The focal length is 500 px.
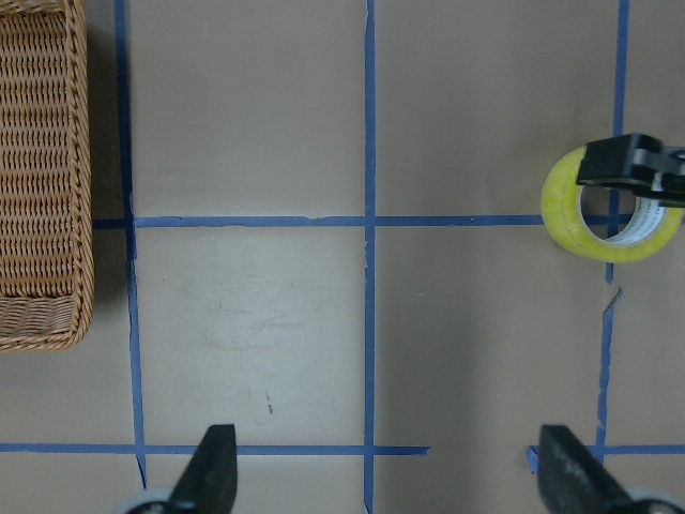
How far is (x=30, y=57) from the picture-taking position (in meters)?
0.47

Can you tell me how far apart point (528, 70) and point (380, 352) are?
1.011 feet

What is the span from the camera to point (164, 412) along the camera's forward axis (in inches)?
20.11

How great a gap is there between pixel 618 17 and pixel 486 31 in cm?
12.4

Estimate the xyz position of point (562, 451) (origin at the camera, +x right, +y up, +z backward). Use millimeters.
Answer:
(57, -50, -129)

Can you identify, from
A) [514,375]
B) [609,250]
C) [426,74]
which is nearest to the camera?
[609,250]

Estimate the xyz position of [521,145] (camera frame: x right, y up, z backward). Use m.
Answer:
(0.170, 0.110, -0.478)

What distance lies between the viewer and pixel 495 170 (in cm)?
48.1

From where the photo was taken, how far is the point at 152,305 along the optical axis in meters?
0.50

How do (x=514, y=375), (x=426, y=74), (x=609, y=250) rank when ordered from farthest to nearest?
(x=514, y=375)
(x=426, y=74)
(x=609, y=250)

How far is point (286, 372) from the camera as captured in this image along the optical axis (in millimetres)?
505

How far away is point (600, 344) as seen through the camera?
0.50 meters

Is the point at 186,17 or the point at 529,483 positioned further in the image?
the point at 529,483

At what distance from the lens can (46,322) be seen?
45.8cm

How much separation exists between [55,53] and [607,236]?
0.56 meters

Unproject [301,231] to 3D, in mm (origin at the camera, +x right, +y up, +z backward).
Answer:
(-43, 27, -489)

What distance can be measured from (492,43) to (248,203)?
0.28m

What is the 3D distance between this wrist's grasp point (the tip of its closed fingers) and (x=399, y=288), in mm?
338

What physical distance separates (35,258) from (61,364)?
0.364ft

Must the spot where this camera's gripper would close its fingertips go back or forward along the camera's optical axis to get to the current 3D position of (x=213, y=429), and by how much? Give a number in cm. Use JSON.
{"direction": "back", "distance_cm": 2.0}

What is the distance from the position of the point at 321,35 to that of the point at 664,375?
0.48 m

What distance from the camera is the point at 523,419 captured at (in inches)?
20.00

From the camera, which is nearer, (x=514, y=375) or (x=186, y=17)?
(x=186, y=17)

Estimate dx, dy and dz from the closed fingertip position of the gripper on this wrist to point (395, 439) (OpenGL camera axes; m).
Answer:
(0.039, -0.129, -0.352)

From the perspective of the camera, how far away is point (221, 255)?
1.615ft

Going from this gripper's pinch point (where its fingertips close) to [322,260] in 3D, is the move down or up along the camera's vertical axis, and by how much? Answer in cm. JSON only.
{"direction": "up", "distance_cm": 5.6}
